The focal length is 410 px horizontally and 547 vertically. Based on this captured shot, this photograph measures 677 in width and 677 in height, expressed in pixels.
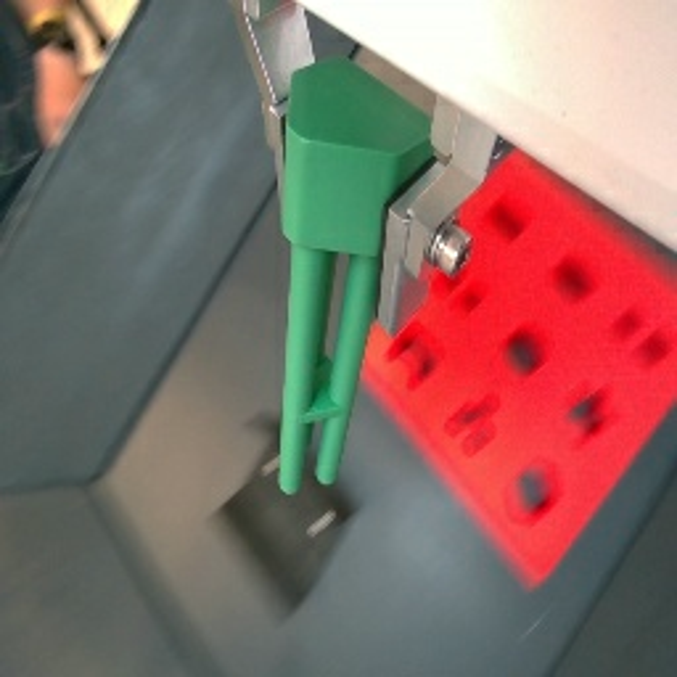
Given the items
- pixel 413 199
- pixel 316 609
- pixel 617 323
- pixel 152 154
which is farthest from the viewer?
pixel 152 154

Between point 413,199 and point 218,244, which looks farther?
point 218,244

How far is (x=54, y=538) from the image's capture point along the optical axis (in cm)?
51.2

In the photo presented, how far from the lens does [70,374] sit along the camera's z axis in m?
0.520

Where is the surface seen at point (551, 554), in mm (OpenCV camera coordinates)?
(191, 140, 354)

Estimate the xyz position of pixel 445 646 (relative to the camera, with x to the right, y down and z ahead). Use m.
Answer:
(0.115, 0.232, 0.410)

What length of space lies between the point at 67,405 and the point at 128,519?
5.34 inches

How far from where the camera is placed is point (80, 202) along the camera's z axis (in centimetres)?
48.6

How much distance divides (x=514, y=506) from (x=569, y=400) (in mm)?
87

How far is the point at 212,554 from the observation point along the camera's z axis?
0.498 meters

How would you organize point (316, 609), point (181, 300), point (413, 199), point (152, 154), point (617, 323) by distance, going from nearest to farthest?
point (413, 199) < point (617, 323) < point (316, 609) < point (152, 154) < point (181, 300)

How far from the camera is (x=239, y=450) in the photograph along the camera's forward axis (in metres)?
0.508

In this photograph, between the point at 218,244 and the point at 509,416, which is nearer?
the point at 509,416

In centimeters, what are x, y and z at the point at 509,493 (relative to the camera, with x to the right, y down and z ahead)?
(16.1, 10.5, 37.0)

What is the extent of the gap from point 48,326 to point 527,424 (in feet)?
1.791

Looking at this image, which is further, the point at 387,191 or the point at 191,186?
the point at 191,186

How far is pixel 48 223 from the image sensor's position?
48.0 centimetres

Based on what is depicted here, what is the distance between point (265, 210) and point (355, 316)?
1.413 ft

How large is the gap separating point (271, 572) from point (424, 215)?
40.9cm

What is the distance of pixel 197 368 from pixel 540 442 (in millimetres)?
407

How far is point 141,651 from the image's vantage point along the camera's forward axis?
1.531 feet

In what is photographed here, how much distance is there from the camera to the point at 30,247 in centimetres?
48.0

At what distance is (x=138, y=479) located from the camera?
544 millimetres
